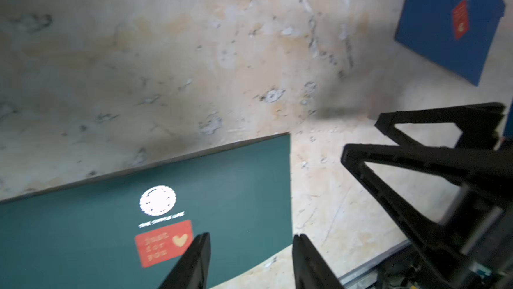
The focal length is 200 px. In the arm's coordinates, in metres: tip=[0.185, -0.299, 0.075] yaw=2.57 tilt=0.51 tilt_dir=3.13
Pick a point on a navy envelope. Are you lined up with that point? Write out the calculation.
Navy envelope: at (450, 18)
Where the gripper would land: (219, 185)
Error right in the picture ≈ 0.293 m
Error up in the picture ≈ 0.148 m
Picture right, in the arm's axes = (cos(yaw), sin(yaw)) = (cos(2.57), sin(2.57)) = (-0.841, 0.541)
Picture up, in the arm's axes = (-sin(yaw), cos(yaw)) = (-0.541, -0.841)
Move = error right × picture right + error up × picture up = 0.293 × (-0.841, 0.541) + 0.148 × (-0.541, -0.841) = (-0.326, 0.034) m
Goal = tip + move = (0.185, -0.299) + (-0.326, 0.034) = (-0.141, -0.265) m
Length of the move = √((-0.326)² + 0.034²) = 0.328 m
Lined up (within 0.02 m)? 0.328 ≥ 0.02, so no
